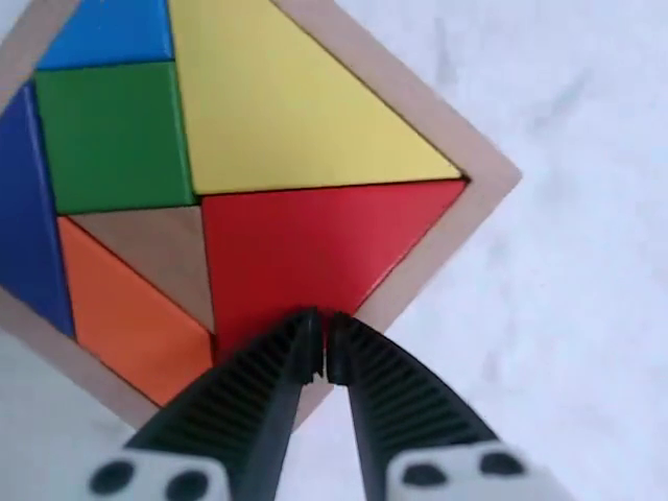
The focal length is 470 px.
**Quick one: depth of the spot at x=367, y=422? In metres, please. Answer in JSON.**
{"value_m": 0.089}

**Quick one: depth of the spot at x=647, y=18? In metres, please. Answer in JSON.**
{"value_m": 0.128}

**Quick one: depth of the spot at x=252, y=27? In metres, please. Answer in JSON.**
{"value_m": 0.118}

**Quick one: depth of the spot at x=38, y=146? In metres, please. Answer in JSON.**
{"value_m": 0.122}

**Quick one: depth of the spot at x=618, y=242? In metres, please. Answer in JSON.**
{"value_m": 0.136}

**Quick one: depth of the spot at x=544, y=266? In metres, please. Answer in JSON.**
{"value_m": 0.137}

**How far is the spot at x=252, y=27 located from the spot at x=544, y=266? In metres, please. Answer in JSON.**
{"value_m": 0.103}

